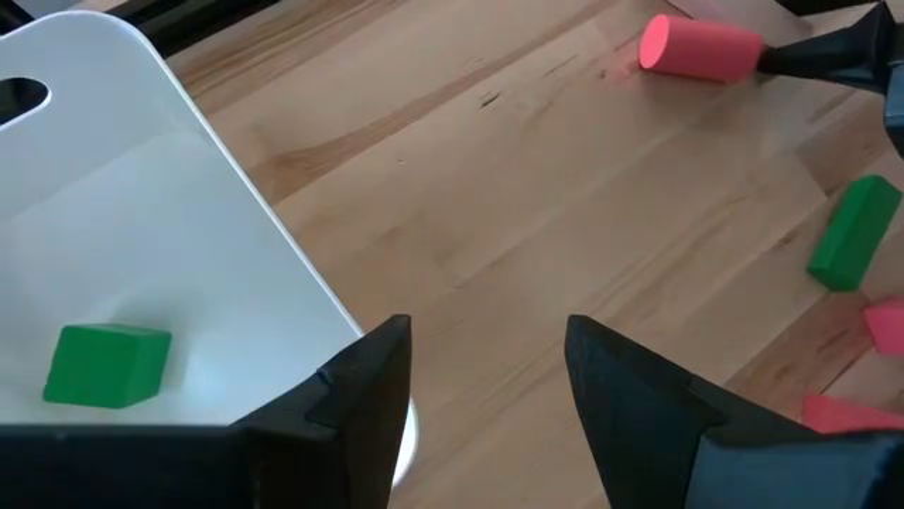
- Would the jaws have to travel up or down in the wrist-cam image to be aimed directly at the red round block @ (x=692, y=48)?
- up
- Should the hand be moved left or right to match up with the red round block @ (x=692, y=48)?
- right
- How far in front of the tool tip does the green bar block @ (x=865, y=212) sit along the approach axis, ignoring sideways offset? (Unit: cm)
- 17.7 centimetres
